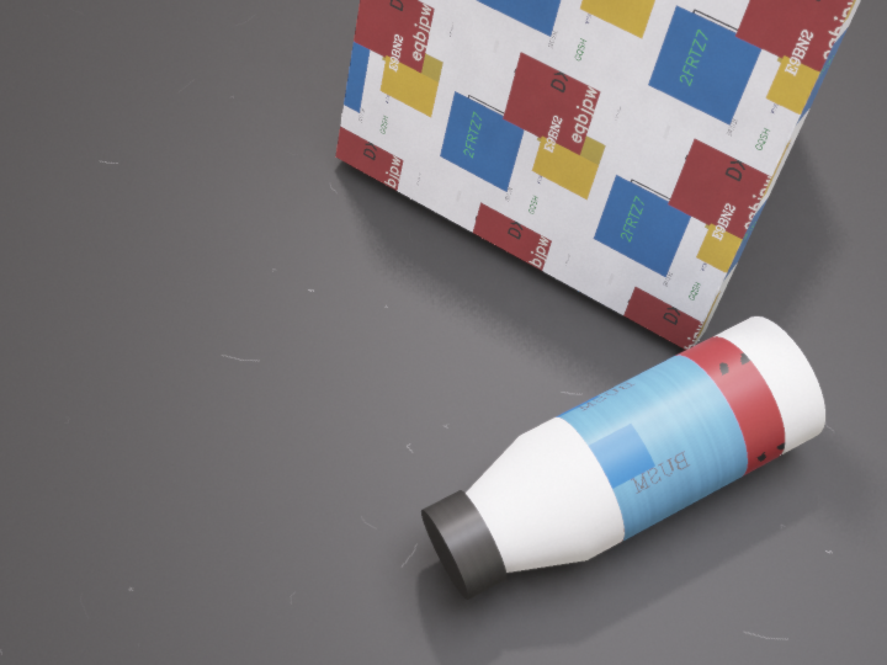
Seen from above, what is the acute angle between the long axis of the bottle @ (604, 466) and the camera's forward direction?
63°
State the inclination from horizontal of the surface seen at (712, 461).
52°
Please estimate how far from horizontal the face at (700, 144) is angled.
69°
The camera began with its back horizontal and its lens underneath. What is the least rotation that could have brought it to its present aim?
28°
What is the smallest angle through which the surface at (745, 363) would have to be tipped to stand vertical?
82°
